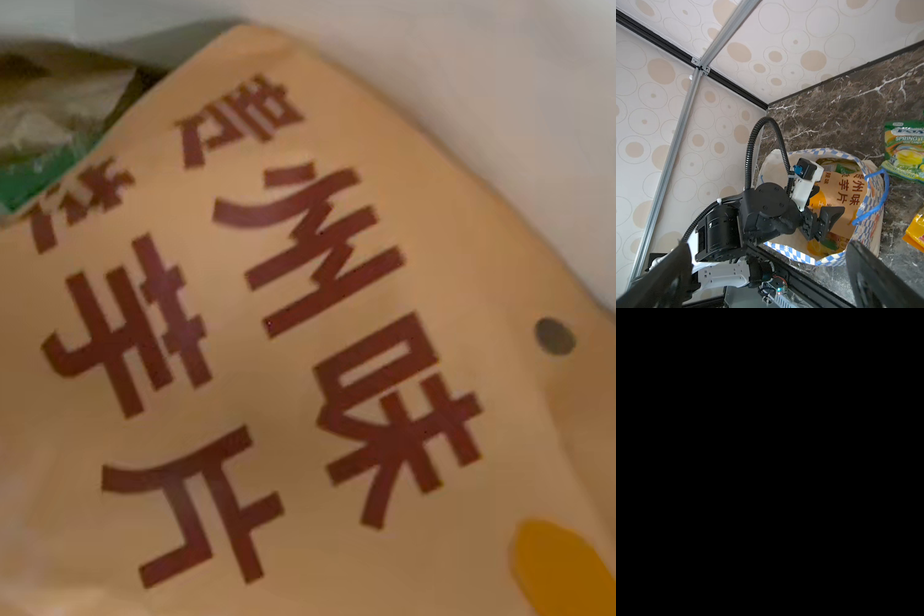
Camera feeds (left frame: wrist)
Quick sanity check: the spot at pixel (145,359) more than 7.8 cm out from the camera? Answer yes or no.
Yes.
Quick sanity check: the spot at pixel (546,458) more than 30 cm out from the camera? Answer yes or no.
No.
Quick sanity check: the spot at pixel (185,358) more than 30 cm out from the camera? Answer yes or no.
No.
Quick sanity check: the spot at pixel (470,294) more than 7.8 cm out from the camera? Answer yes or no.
Yes.
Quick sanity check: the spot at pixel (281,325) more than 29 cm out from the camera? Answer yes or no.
No.
